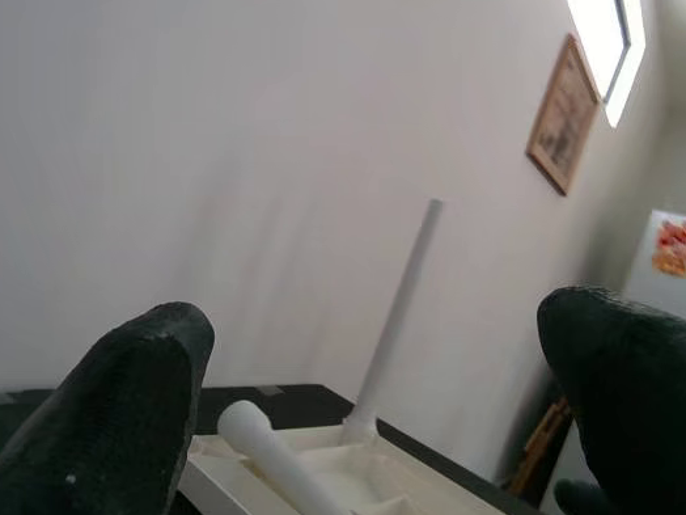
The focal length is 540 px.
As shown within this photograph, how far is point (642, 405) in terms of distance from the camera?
0.07 metres

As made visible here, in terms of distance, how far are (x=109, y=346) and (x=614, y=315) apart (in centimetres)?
7.4

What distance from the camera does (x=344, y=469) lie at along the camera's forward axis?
0.71m

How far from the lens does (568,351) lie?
8.8 cm

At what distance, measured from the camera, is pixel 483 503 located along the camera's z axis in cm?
72.1

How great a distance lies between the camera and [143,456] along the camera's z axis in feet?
0.22

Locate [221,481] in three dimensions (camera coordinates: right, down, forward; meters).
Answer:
(-0.120, 0.222, 0.528)

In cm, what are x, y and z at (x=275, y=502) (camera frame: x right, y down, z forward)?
(-6.7, 24.3, 52.7)

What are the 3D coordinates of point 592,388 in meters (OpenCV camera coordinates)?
(0.038, 0.020, 0.081)

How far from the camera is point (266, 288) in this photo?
0.86 m

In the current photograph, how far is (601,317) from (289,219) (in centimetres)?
79.1

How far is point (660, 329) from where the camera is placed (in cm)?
7.3

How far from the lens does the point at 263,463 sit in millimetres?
562

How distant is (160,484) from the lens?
0.233 ft

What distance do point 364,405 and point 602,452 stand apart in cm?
74.4

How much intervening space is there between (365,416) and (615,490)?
2.459 ft
